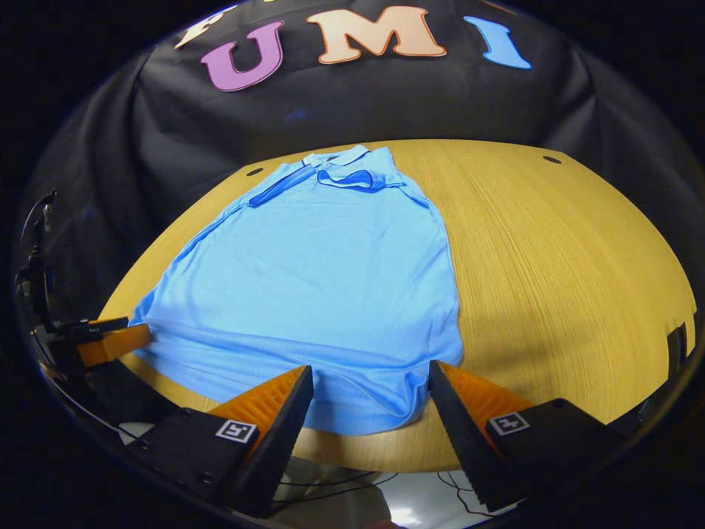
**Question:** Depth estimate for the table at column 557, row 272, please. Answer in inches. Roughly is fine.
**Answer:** Close to 6 inches.

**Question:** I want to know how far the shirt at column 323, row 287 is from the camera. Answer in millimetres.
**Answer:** The depth is 206 millimetres.

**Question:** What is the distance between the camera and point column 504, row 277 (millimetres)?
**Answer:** Estimated at 171 millimetres.

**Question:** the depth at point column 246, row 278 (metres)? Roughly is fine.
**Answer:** It's 0.24 metres away.

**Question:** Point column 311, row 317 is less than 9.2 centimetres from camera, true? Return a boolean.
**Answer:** False

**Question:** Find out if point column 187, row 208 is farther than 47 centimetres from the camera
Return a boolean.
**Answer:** True

